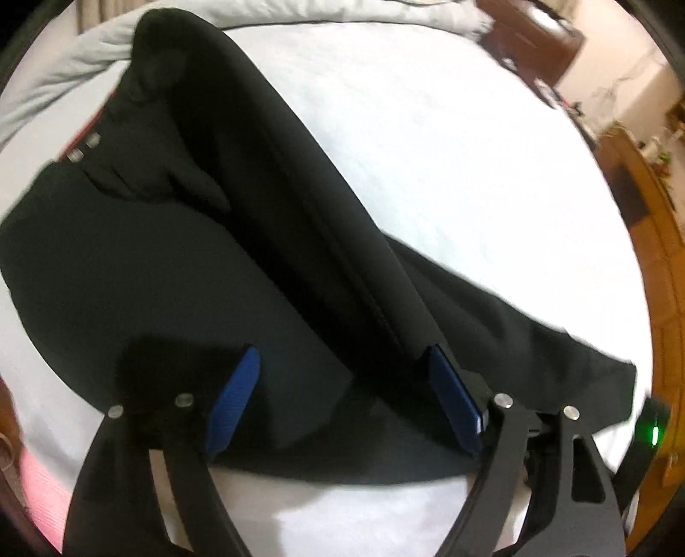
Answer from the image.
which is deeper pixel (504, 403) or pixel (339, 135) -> Pixel (339, 135) is deeper.
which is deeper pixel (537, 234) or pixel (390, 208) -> Pixel (537, 234) is deeper.
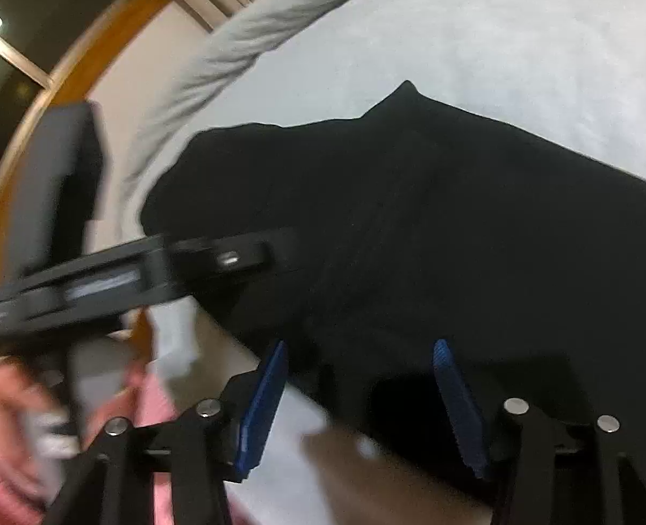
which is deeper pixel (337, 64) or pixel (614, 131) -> Pixel (337, 64) is deeper.
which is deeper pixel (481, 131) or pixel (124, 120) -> Pixel (124, 120) is deeper.
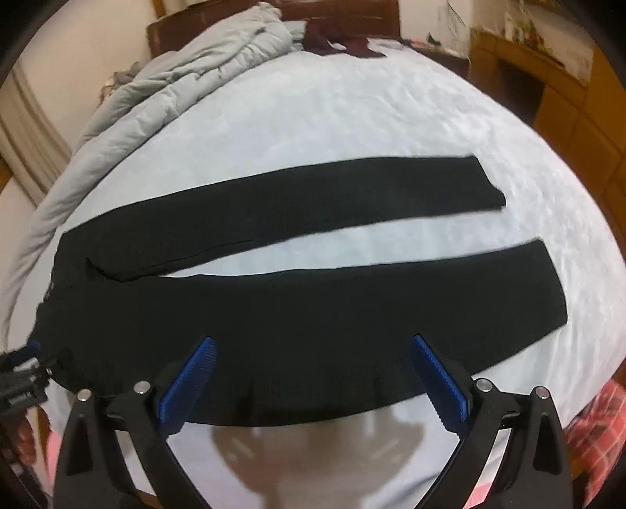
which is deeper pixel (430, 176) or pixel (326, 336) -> Pixel (430, 176) is deeper.
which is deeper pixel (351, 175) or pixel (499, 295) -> Pixel (351, 175) is deeper.
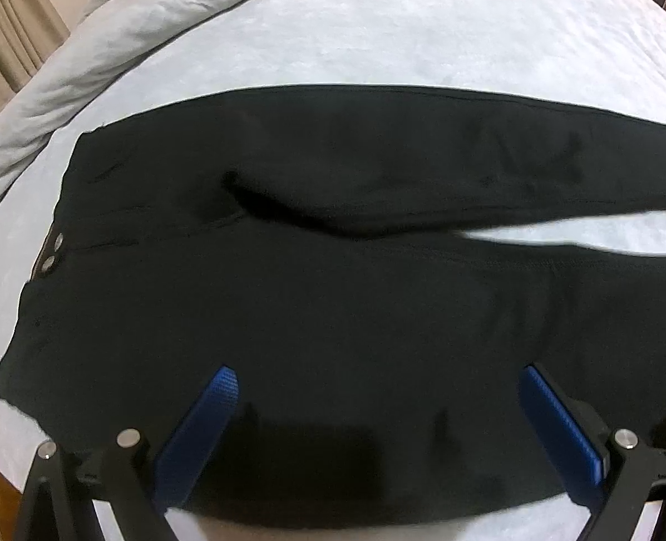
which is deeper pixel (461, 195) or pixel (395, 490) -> Pixel (461, 195) is deeper.
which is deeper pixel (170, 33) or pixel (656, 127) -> Pixel (170, 33) is deeper.
